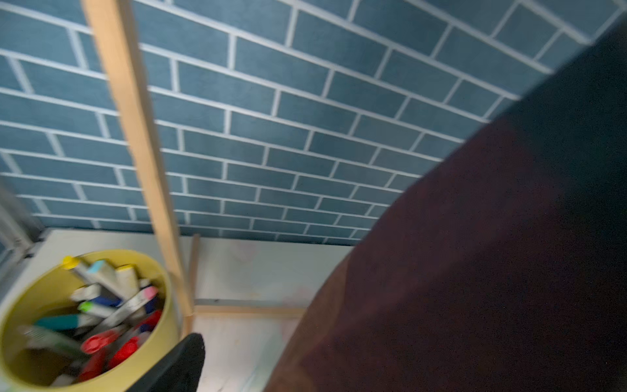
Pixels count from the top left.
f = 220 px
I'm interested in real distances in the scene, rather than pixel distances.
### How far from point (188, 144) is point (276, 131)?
126 millimetres

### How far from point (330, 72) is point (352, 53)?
32 millimetres

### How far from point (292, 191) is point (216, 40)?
231 millimetres

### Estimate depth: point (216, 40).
241 millimetres

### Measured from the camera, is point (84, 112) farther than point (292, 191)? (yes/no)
no

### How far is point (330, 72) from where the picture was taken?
280 millimetres

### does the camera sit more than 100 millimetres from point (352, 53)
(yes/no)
yes

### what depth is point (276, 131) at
322 millimetres

